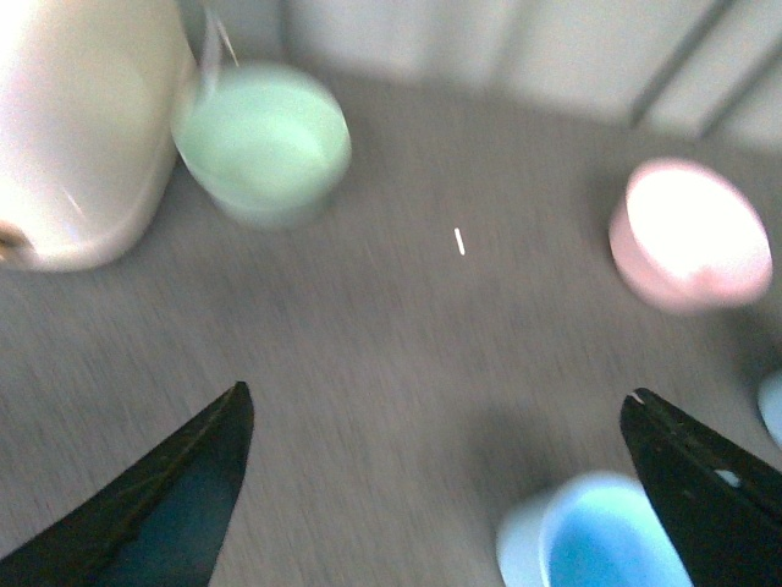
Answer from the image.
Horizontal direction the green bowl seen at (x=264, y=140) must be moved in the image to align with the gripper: right.
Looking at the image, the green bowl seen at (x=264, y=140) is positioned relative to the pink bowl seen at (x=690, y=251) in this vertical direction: up.
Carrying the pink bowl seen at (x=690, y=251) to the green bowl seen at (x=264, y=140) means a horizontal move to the left in the frame.
